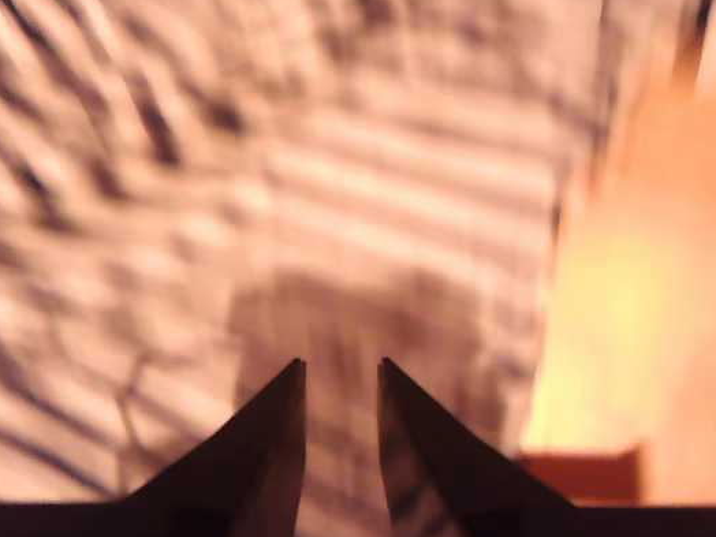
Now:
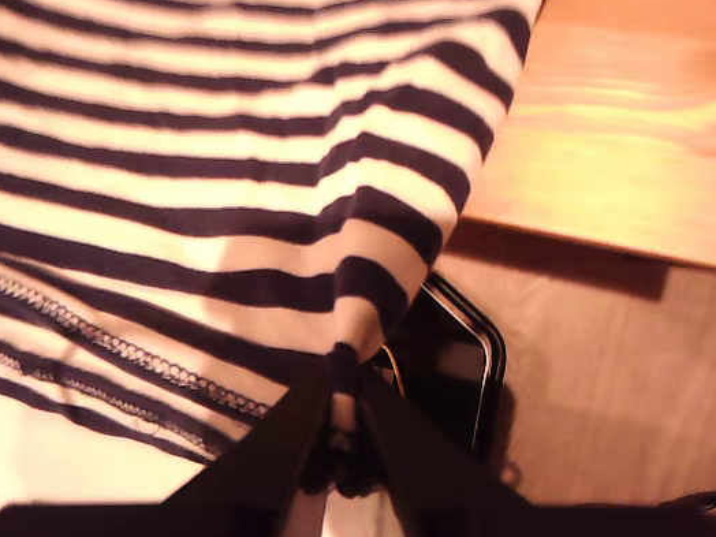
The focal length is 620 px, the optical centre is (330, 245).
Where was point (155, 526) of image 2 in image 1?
on the gripper
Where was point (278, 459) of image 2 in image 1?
on the gripper
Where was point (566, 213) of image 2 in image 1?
out of view
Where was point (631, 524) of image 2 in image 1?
on the gripper
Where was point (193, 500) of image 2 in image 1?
on the gripper
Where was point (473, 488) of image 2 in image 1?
on the gripper
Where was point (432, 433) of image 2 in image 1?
on the gripper
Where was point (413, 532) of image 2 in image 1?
on the gripper
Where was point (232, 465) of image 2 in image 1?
on the gripper
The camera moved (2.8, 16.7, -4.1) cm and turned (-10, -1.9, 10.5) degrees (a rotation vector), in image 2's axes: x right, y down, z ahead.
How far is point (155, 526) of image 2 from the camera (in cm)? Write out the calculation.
In image 1: it moves with the camera, so can't triangulate
Depth by eye ≈ 5.5 cm
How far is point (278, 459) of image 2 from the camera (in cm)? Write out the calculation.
In image 1: it moves with the camera, so can't triangulate
Depth by eye ≈ 8.9 cm
